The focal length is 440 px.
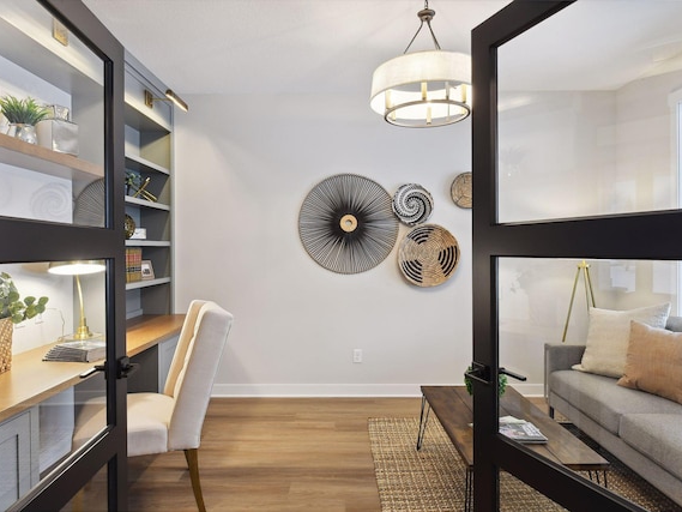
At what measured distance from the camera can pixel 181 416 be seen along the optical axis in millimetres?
2065

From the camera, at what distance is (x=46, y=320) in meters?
1.07

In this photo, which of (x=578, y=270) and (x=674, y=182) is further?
(x=578, y=270)

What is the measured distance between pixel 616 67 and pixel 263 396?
11.8 ft

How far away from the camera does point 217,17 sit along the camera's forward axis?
8.46 feet

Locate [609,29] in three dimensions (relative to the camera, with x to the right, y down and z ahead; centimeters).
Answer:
(58, -49, 96)

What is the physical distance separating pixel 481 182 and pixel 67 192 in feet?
3.66

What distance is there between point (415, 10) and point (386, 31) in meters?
0.28

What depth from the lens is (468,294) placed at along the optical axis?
390 cm

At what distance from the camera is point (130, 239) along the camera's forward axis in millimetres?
3294

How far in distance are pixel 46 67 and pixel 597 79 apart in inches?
49.6

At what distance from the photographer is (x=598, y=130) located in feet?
3.21

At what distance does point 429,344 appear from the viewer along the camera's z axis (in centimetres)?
392

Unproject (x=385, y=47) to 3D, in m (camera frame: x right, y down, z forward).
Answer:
(0.30, -1.41, 2.99)

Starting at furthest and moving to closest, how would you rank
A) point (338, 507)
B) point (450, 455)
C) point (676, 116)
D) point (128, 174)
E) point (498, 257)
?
point (128, 174)
point (450, 455)
point (338, 507)
point (498, 257)
point (676, 116)

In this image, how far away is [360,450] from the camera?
2.81m

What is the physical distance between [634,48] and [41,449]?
62.0 inches

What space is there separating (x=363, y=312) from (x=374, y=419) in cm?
93

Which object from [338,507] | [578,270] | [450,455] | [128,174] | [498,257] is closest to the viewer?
[578,270]

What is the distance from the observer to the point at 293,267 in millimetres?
3894

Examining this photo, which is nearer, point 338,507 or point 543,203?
point 543,203

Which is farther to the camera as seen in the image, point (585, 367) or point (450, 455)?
point (450, 455)

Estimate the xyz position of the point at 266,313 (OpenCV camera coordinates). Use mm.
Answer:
(-657, 509, 3906)
